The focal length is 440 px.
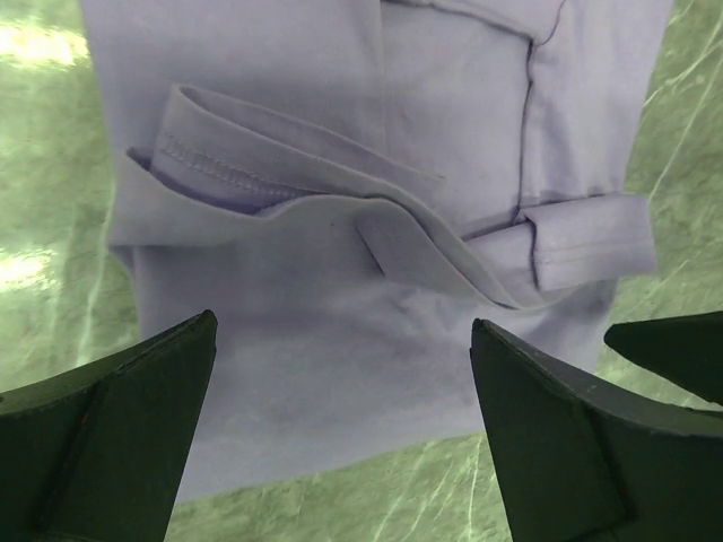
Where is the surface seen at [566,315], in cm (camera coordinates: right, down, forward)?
(12.3, 2.5, 26.2)

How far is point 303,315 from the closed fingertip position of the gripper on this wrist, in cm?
4.7

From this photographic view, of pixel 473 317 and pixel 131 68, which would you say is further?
pixel 473 317

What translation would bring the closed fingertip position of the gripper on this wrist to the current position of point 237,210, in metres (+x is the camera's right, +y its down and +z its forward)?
(-0.034, -0.039, -0.003)

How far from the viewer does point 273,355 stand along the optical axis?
186 mm

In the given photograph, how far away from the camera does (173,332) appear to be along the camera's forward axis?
125 millimetres

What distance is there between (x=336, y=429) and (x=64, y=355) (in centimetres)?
11.4

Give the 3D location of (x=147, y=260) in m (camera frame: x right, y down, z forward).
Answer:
(-0.075, -0.005, 0.155)

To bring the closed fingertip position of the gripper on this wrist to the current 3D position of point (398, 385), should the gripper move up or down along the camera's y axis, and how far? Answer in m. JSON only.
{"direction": "down", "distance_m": 0.036}

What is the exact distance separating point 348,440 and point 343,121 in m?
0.143

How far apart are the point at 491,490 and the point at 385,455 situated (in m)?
0.117

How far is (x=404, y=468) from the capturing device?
27.5cm

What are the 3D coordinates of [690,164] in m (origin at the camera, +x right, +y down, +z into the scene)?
(0.226, -0.075, 0.299)

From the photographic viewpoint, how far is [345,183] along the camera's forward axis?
0.513 feet

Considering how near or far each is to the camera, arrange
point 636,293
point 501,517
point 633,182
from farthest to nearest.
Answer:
point 501,517, point 636,293, point 633,182

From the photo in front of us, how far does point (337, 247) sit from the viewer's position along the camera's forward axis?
192mm

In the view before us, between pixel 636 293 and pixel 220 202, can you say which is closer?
pixel 220 202

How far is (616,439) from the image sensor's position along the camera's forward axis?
65 mm

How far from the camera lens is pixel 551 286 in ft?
0.753

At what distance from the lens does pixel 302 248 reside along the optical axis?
0.185 m

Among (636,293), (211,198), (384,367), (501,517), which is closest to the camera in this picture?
(211,198)

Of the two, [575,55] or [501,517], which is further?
[501,517]

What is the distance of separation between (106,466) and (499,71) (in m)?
0.215

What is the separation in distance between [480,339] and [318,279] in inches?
3.19

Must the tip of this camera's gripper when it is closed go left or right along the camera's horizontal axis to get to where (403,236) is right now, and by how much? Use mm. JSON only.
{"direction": "right", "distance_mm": 24}

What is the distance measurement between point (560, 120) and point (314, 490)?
9.61 inches

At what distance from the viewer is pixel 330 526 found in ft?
0.868
